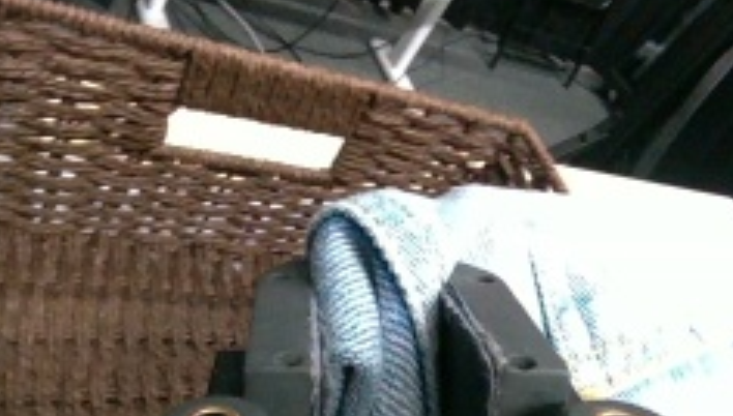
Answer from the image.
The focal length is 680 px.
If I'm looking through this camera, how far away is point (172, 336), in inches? About 11.4 in.
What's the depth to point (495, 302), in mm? About 93 mm.
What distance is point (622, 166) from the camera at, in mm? About 1741 mm.
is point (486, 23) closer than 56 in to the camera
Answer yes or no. No.
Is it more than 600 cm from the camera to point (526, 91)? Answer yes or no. No.
